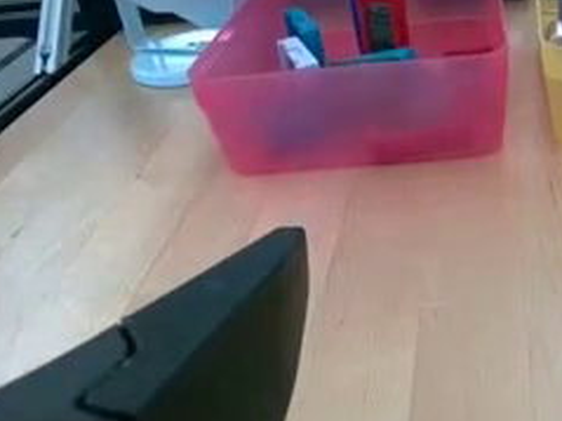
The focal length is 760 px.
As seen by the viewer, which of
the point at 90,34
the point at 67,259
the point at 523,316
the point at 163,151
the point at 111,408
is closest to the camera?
the point at 111,408

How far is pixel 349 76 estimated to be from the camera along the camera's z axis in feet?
1.367

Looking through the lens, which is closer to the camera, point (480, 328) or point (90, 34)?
point (480, 328)

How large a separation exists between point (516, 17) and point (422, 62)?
0.257 meters

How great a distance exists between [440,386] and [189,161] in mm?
260

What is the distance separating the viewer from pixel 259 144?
45.9cm

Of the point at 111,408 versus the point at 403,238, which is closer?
the point at 111,408

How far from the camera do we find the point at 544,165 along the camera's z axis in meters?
0.412

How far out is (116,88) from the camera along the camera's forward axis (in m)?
0.644

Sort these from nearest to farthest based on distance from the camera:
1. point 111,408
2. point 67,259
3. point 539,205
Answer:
point 111,408 → point 539,205 → point 67,259

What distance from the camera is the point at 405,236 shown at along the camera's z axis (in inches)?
15.20

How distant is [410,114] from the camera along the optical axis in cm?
42.5

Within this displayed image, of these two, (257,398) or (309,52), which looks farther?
(309,52)

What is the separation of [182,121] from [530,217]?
0.279 metres

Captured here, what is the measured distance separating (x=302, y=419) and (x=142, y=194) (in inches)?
8.69

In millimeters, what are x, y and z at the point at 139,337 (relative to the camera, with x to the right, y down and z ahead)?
(-13, 12, 77)

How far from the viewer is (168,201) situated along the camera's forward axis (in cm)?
46.8

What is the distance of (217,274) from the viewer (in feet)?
0.301

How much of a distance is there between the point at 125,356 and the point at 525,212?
33.7 cm

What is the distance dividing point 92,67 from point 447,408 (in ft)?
1.669

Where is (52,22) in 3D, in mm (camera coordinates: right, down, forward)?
(-197, -167, 710)

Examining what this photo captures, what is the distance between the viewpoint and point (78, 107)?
0.625 m

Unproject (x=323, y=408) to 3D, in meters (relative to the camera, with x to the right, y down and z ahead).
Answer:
(0.018, 0.076, 0.306)
